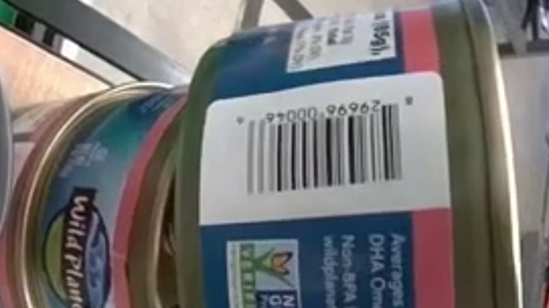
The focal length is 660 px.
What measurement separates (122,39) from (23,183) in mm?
51

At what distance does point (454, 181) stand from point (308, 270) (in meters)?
0.022

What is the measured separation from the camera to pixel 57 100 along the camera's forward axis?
19.5 cm

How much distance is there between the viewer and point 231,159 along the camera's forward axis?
0.307 ft

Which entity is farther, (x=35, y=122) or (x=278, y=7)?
(x=278, y=7)

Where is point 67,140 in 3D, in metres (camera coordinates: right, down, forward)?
(-0.048, -0.003, 0.156)

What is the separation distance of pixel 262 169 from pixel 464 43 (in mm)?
33

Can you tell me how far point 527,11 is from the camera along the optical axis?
137.82 inches

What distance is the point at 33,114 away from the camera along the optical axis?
0.593 ft

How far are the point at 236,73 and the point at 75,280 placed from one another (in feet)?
0.211

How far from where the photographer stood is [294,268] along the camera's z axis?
0.088 m

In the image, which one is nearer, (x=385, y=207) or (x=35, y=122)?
(x=385, y=207)

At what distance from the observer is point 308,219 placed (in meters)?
0.088

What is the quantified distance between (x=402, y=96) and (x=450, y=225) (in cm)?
1.9

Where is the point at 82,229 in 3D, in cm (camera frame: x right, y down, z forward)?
(-4.0, 1.6, 13.8)

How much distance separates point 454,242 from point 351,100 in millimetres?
24

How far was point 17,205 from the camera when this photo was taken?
15.2 cm

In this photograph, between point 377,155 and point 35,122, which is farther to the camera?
point 35,122

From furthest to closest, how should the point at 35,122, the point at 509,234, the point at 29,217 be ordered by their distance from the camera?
the point at 35,122
the point at 29,217
the point at 509,234

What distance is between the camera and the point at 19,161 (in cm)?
15.6

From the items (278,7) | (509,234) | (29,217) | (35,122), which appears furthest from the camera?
(278,7)

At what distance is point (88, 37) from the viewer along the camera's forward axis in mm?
175

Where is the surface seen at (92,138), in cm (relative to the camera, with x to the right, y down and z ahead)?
(-4.1, -0.3, 15.0)
